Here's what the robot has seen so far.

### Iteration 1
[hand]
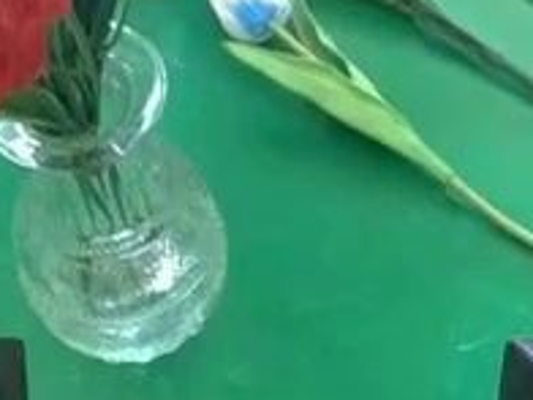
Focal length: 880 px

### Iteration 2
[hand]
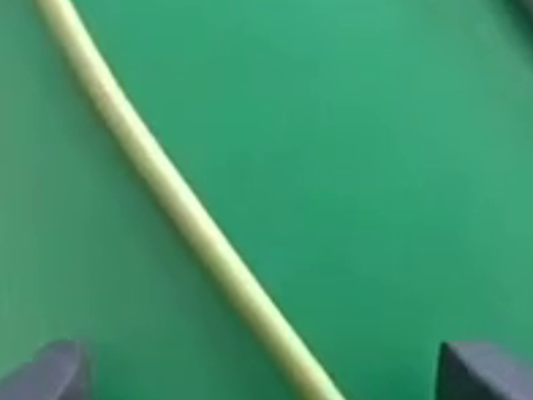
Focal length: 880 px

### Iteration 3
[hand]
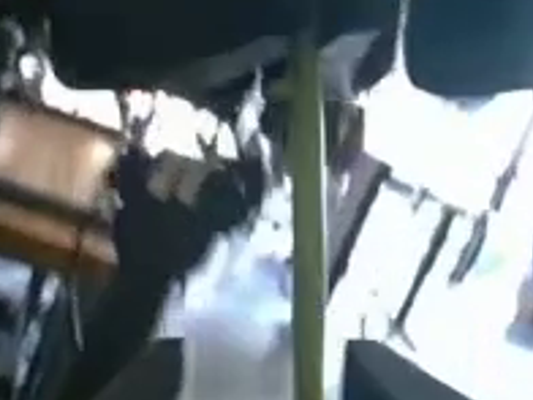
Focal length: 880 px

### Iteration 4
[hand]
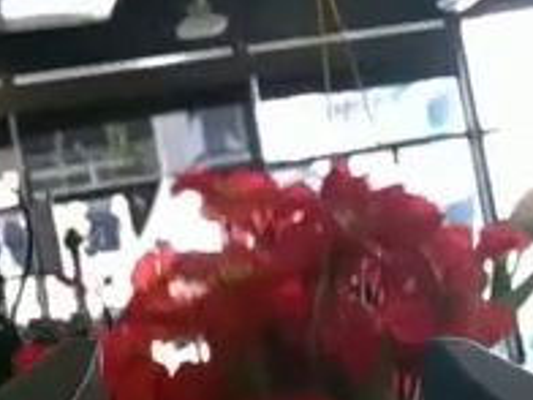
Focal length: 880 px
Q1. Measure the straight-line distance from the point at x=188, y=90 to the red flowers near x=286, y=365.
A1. 479 cm

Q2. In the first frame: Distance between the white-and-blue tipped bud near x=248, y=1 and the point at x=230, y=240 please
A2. Best guess: 11 cm.

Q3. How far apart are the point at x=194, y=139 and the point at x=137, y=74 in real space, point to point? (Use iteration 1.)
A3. That's roughly 16 cm.

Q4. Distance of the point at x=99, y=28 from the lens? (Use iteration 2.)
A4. It's roughly 13 cm from the lens.

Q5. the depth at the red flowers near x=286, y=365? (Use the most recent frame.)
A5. About 26 cm.

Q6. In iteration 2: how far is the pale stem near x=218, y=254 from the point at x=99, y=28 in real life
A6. It comes to 4 cm.

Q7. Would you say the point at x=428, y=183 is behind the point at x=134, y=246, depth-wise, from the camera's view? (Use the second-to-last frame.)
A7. yes

